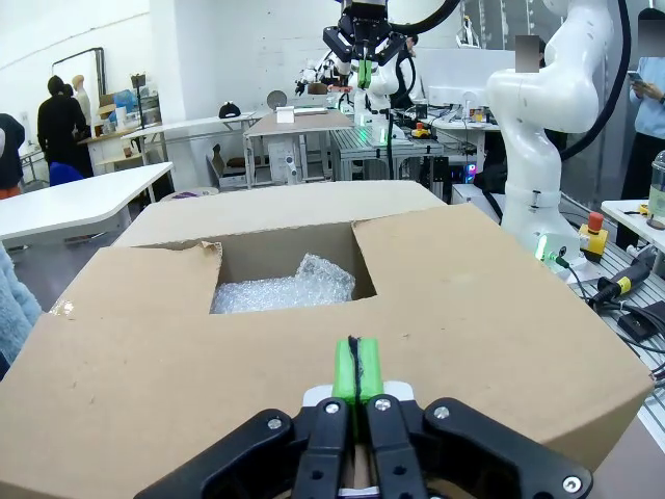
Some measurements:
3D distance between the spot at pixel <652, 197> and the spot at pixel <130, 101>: 192.0 inches.
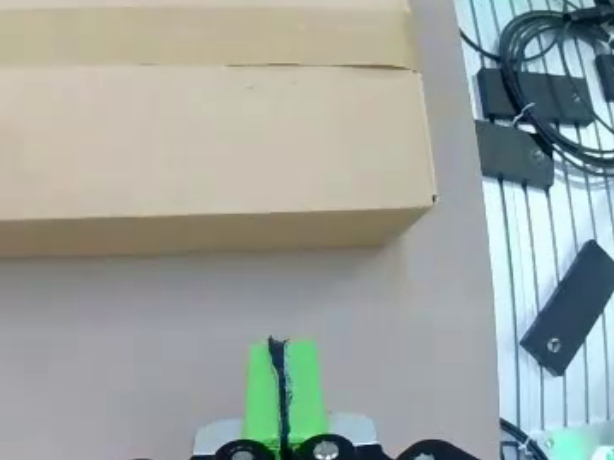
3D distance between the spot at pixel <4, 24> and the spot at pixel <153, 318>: 9.3 inches.
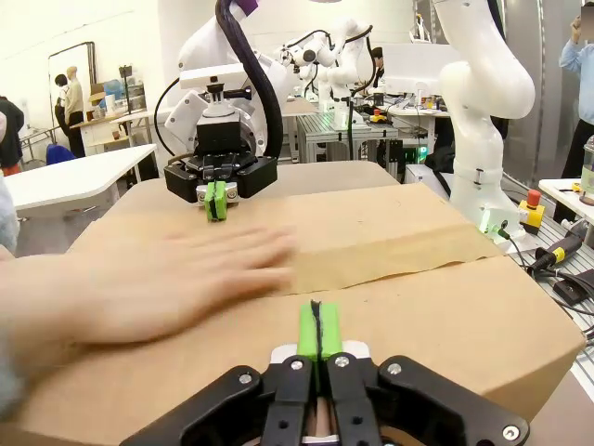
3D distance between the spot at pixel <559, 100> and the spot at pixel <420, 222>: 136.1 inches.
